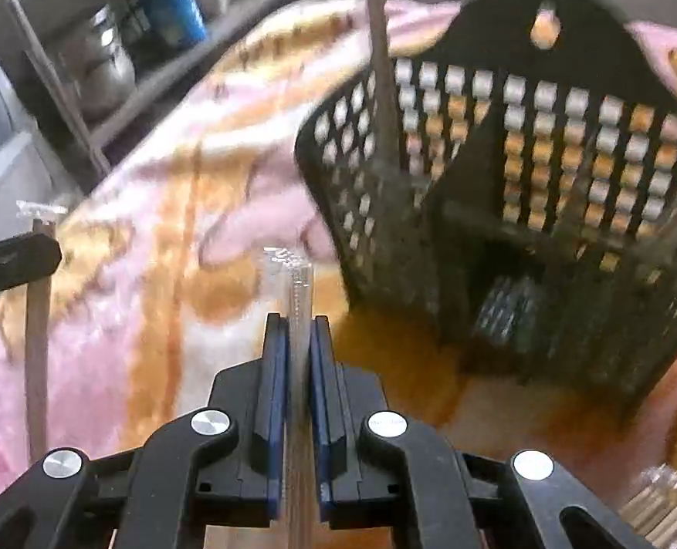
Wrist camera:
Operator: Has the black perforated utensil basket seen at (522, 200) got more than 44 centimetres of space between it and the camera? Write 1 for yes and 0 for no.
Robot: 0
Operator: In terms of distance to the camera, which is greater: the spot at (86, 434) or the spot at (124, 496)?
Robot: the spot at (86, 434)
Operator: how far the black perforated utensil basket seen at (522, 200) from the spot at (323, 199)
Robot: 10.6 centimetres
Operator: Depth check: is the spot at (177, 131) in front of the spot at (560, 191) from the camera's point of view? Write 1 for yes and 0 for no.
Robot: 0
Operator: Work out which of the spot at (626, 63) and the spot at (539, 173) is closer to the camera.
Robot: the spot at (626, 63)
Operator: Looking at this photo, what's the depth of the spot at (323, 199)?
Robot: 22.0 centimetres
Operator: How far apart are the spot at (124, 496) and the spot at (539, 173) in real space, point to point?
Robot: 22.6 centimetres
